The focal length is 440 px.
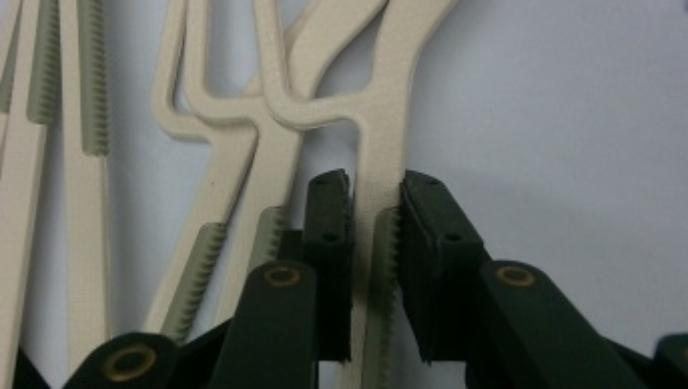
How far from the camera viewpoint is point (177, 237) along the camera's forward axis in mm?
120

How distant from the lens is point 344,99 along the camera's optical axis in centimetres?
9.2

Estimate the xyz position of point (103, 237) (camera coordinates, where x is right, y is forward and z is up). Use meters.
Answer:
(-0.059, 0.106, -0.011)

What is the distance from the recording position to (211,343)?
0.064 metres

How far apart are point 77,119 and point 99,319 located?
0.050 meters

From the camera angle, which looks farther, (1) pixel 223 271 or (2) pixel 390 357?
(1) pixel 223 271

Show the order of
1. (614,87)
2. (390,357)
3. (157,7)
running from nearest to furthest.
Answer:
1. (390,357)
2. (614,87)
3. (157,7)

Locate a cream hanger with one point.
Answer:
(384, 131)

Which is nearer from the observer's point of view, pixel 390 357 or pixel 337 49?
pixel 390 357

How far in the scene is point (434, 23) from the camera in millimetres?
93

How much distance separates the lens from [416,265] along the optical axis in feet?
0.259

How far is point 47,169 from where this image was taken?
12.9 cm

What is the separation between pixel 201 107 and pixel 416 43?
0.061 m

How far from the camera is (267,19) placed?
119 millimetres

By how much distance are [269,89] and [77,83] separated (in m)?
0.051

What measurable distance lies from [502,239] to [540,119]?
0.104 ft

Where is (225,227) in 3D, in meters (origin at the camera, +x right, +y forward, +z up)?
(-0.032, 0.116, -0.009)

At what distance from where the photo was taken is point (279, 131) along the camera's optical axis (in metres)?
0.112
